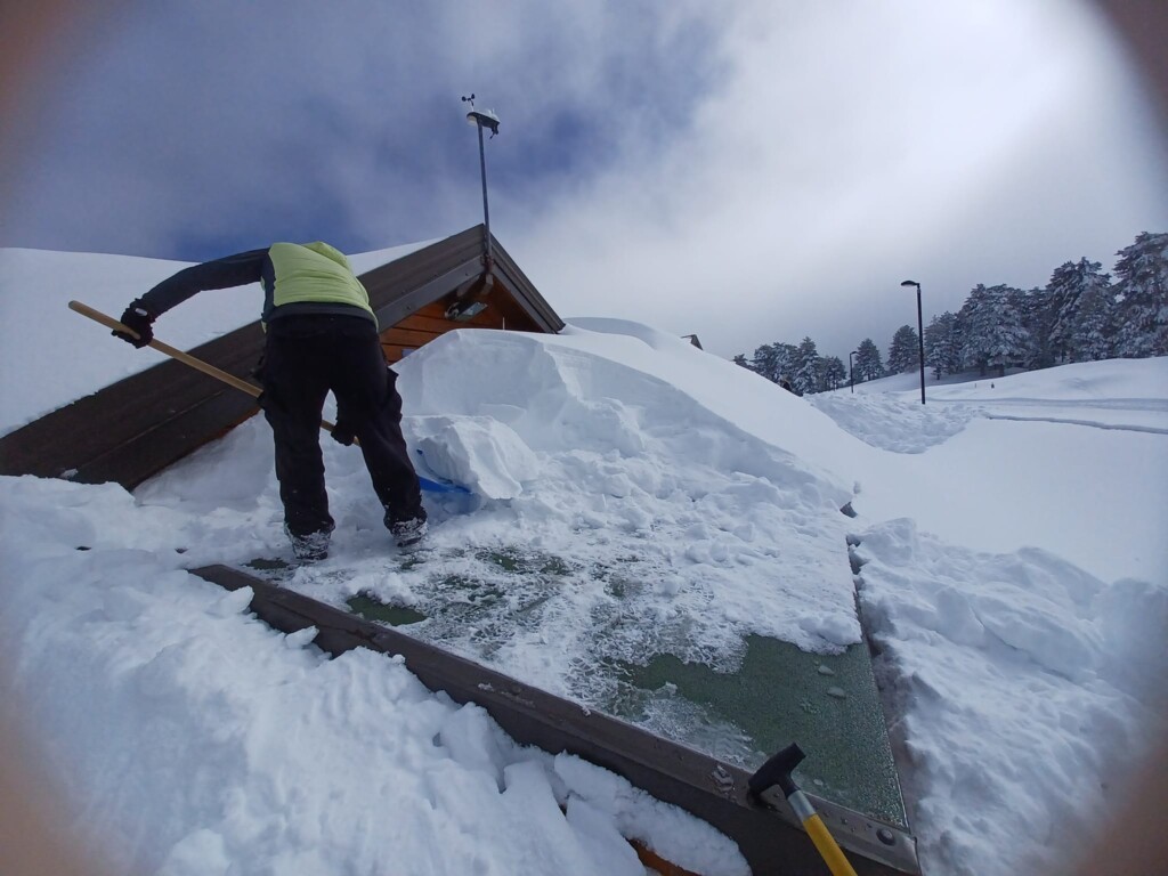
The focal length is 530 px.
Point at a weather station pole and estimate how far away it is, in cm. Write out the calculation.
Position in the image: (486, 280)
Edges: (470, 319), (472, 95)
Apparent size = sqrt((472 - 470)**2 + (319 - 95)**2) = 224 px
Real size ~ 166.9 cm
Distance from the camera = focal length * real size / apparent size = 530 * 166.9 / 224 = 394.9 cm
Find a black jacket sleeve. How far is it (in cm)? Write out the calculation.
Position in the image: (204, 280)
Edges: (139, 303), (266, 257)
Apparent size = sqrt((266 - 139)**2 + (303 - 257)**2) = 135 px
Real size ~ 48.4 cm
Distance from the camera = focal length * real size / apparent size = 530 * 48.4 / 135 = 190.0 cm
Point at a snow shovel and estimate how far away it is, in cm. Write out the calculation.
Position in the image: (227, 379)
Edges: (73, 301), (469, 491)
Apparent size = sqrt((469 - 73)**2 + (491 - 301)**2) = 439 px
Real size ~ 170.5 cm
Distance from the camera = focal length * real size / apparent size = 530 * 170.5 / 439 = 205.8 cm
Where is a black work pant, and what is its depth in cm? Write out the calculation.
Position in the image: (358, 405)
Edges: (307, 314), (387, 525)
Apparent size = sqrt((387 - 307)**2 + (525 - 314)**2) = 226 px
Real size ~ 74.9 cm
Distance from the camera = focal length * real size / apparent size = 530 * 74.9 / 226 = 175.7 cm
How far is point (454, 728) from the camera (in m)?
1.166
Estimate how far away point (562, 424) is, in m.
2.782
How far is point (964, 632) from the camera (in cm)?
144.3
